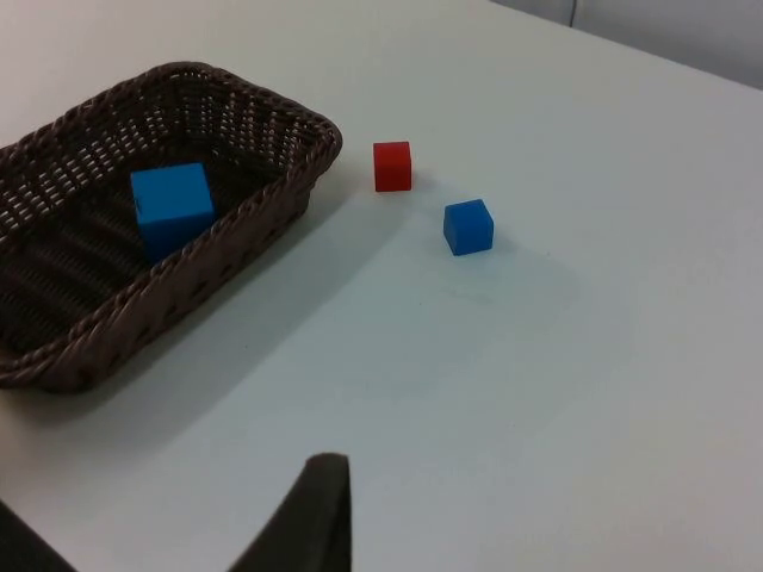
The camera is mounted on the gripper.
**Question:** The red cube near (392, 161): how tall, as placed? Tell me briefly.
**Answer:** Its top is 1.1 inches up.

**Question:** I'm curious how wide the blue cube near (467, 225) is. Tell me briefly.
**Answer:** Probably around 1.5 inches.

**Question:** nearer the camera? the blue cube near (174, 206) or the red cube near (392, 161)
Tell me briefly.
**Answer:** The blue cube is the nearer one.

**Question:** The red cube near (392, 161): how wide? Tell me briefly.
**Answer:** Roughly 1.1 inches.

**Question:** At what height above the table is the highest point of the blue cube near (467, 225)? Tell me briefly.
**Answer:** It reaches 1.1 inches.

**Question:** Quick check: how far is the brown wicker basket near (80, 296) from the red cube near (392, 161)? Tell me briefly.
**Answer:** Around 9.8 inches, point to point.

